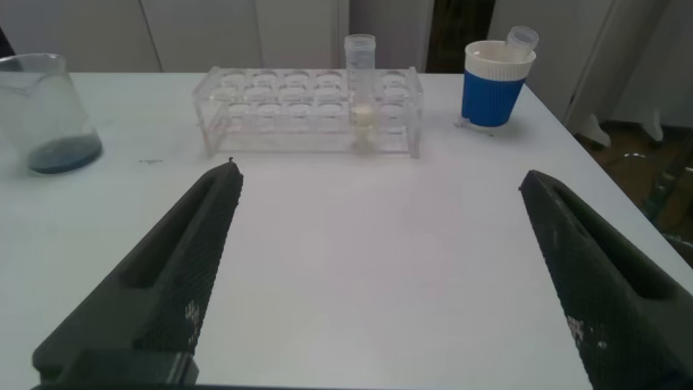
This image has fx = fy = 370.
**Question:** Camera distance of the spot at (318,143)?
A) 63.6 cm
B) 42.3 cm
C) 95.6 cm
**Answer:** B) 42.3 cm

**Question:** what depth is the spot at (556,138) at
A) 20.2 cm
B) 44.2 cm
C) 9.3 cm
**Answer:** B) 44.2 cm

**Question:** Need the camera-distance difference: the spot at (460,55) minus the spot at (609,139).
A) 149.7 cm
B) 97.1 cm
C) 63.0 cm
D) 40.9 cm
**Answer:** B) 97.1 cm

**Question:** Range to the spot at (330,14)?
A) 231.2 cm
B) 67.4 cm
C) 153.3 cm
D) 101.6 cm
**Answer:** D) 101.6 cm

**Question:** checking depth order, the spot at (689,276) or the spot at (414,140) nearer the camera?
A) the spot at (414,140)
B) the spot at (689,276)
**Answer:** B) the spot at (689,276)

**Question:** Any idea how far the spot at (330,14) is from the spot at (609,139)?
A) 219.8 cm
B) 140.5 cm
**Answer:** B) 140.5 cm

